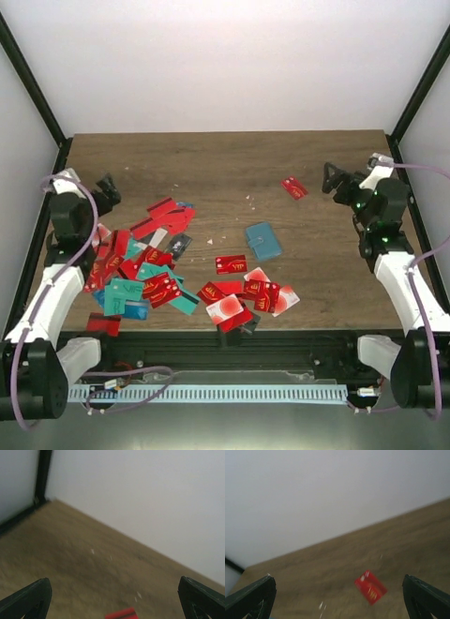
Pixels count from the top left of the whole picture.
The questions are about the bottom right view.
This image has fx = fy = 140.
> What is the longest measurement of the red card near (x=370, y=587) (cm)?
About 8.2 cm, I think.
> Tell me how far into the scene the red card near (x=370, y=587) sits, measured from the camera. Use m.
It's 0.360 m away.
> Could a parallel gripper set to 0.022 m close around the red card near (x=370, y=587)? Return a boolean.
false
